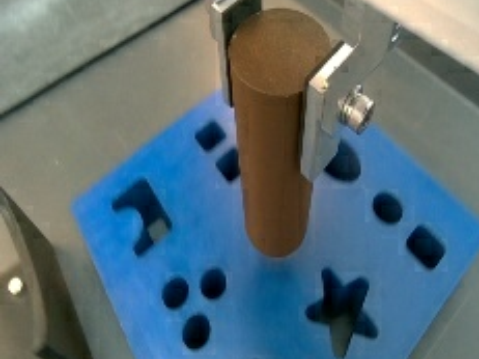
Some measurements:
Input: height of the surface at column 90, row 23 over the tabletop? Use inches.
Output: It's 1.0in up.
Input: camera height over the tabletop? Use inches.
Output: It's 10.2in up.
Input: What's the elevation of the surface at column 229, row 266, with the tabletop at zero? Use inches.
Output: It's 1.9in up.
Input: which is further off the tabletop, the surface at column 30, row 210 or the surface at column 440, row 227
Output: The surface at column 440, row 227 is higher.
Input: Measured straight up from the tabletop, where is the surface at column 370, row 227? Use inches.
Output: Its height is 1.9in.
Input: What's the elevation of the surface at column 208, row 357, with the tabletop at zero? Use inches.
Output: It's 2.0in up.
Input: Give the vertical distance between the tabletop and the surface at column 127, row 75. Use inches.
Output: Its height is 0.0in.
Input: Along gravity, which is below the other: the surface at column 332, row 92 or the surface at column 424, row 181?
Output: The surface at column 424, row 181 is lower.
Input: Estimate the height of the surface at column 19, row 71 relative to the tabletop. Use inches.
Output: Its height is 0.8in.
